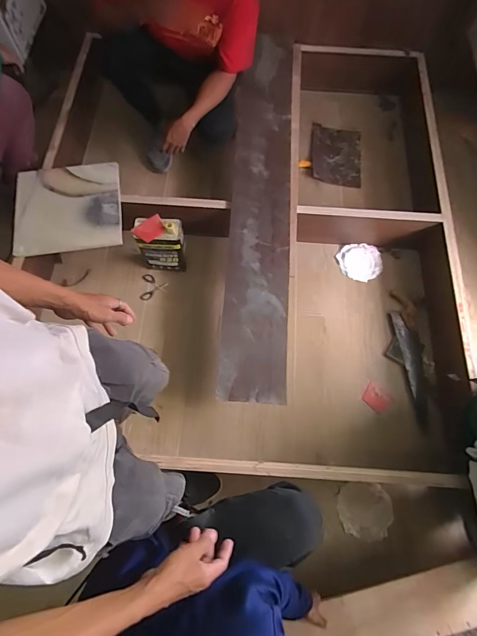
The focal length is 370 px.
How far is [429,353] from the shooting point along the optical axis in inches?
54.84

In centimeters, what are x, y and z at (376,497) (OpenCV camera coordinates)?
(46.4, 60.1, 122.6)

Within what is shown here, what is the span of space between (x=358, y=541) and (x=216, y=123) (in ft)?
5.415

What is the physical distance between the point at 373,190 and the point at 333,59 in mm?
705

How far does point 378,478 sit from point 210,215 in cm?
111.6

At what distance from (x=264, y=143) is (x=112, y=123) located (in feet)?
2.522

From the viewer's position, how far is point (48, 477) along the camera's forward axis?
32.9 cm

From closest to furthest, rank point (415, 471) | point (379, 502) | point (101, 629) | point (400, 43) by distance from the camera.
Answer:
point (101, 629), point (415, 471), point (379, 502), point (400, 43)

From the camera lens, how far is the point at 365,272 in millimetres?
1554

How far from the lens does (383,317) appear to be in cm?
149.8

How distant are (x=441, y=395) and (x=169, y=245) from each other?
112.2cm

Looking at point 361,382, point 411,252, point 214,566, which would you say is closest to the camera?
point 214,566

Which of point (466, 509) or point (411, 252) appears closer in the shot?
point (466, 509)

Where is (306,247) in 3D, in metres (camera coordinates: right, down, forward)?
(0.305, -0.319, 1.647)

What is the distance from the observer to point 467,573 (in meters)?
1.003

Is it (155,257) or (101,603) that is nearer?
(101,603)

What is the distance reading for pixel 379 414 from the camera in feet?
4.381

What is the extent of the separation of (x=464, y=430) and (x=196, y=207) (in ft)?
4.049

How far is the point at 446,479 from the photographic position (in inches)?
42.35

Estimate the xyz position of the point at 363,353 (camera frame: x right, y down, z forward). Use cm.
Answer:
(49.7, 14.0, 145.5)

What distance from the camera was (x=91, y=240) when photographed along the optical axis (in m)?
1.375

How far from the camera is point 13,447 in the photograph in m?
0.276
